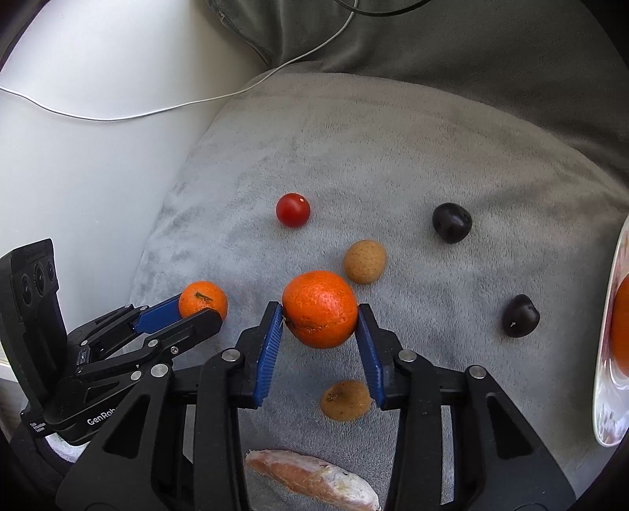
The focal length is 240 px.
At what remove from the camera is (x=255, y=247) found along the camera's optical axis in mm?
194

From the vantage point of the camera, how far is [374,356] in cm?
8.0

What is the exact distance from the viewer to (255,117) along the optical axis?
242 mm

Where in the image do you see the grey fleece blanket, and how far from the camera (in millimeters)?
[393, 157], 163 millimeters

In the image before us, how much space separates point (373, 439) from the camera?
11.8cm

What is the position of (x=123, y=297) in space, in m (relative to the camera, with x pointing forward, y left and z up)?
(0.283, 0.297, -0.077)

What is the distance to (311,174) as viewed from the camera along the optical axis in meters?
0.189

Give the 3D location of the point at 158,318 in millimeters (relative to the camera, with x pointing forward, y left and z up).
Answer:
(152, 121, -55)

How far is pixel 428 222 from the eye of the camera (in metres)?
0.143

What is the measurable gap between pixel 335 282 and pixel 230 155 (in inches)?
8.02

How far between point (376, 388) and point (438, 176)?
138 millimetres

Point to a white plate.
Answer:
(606,374)

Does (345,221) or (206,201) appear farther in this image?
(206,201)

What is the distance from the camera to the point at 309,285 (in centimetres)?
11.0

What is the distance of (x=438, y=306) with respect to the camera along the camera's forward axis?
0.421ft

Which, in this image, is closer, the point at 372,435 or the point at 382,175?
the point at 372,435

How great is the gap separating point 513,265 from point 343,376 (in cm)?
12.9

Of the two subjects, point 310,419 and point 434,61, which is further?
point 434,61
